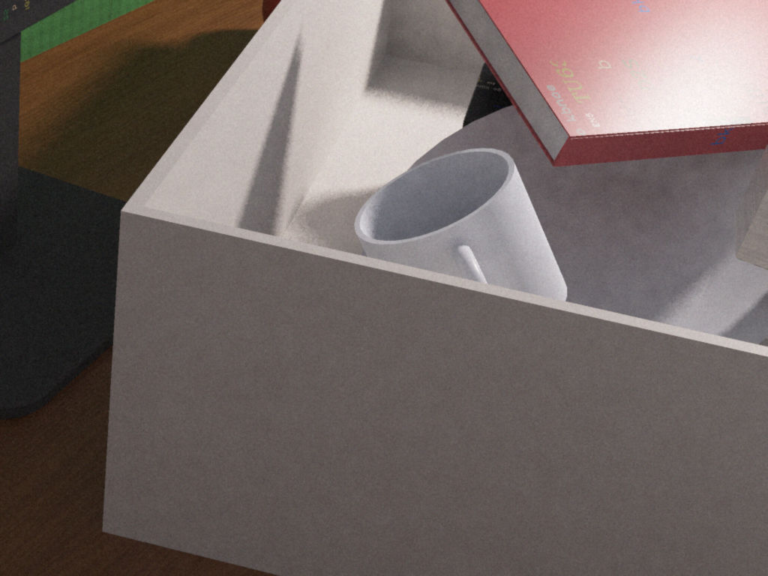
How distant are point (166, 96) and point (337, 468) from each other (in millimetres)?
508

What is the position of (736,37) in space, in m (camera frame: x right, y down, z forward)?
(0.207, -0.147, 0.980)

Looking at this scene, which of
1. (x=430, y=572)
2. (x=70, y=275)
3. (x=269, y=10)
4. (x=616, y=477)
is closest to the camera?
(x=616, y=477)

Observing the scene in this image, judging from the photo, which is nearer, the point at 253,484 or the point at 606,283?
the point at 253,484

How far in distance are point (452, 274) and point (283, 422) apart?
0.14 meters

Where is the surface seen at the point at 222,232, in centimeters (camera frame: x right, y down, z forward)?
(-6.6, -2.2, 67.7)

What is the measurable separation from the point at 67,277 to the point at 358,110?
31.9cm

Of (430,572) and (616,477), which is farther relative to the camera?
(430,572)

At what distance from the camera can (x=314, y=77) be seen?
100.1 centimetres

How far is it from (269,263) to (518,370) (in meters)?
0.11

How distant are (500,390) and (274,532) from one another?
0.13 metres

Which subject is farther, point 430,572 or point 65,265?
point 65,265

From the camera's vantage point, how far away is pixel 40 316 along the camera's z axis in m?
0.90

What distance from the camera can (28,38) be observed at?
1.18m

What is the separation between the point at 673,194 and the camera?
0.97 meters

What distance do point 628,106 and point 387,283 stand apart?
0.27 meters

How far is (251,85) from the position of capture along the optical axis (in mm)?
836

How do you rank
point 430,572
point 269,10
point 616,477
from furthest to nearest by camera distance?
point 269,10
point 430,572
point 616,477

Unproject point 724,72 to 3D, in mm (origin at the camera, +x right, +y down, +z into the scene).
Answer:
(194, -123, 950)

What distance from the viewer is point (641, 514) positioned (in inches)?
27.61

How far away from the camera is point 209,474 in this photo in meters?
0.74

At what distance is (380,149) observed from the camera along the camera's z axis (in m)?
1.13

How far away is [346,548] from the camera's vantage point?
74.4cm
